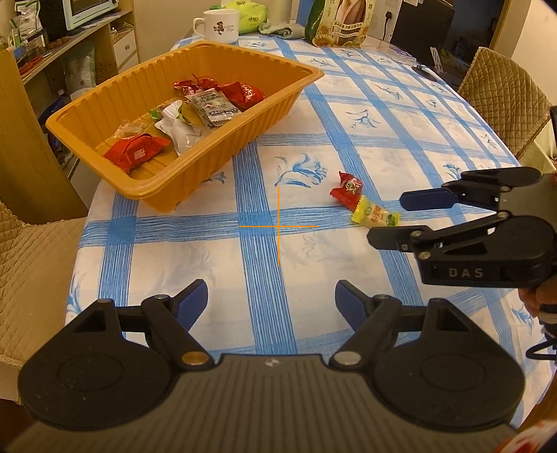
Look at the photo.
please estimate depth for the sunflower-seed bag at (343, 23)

50.7 centimeters

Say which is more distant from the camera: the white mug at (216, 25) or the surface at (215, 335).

The white mug at (216, 25)

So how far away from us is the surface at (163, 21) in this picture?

94.6 centimeters

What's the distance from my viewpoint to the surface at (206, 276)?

18.9 centimeters

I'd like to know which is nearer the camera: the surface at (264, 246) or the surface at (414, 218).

The surface at (264, 246)

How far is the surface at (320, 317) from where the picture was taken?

17.9 centimeters

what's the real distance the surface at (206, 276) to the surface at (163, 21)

139.6 centimeters

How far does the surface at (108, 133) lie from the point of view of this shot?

26.8 centimeters

